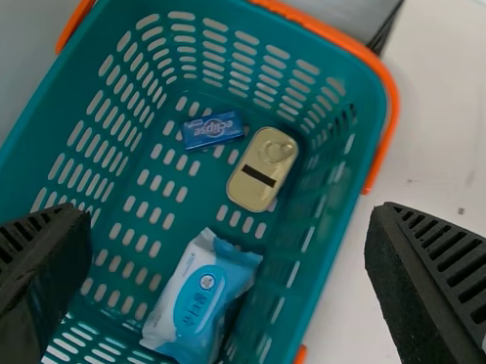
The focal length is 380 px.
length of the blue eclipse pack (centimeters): 7.6
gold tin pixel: column 264, row 169
